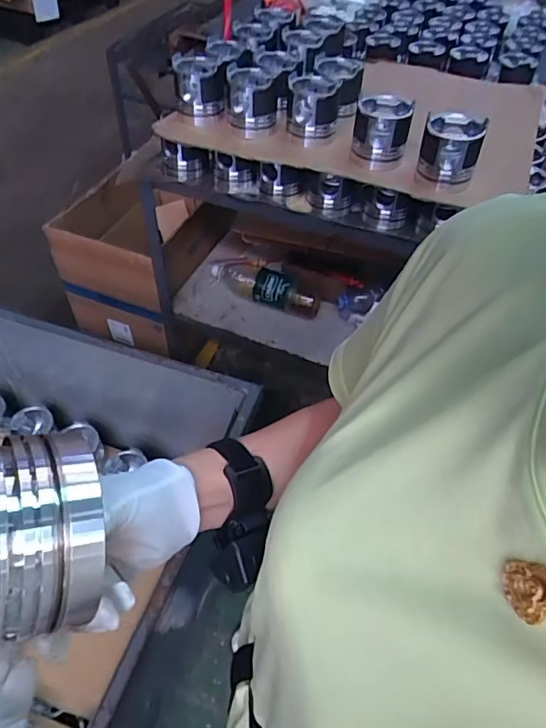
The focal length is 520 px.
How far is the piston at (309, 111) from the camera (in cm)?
99.4
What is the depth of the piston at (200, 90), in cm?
103.1
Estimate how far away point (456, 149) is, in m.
0.850
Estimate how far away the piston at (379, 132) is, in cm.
94.8
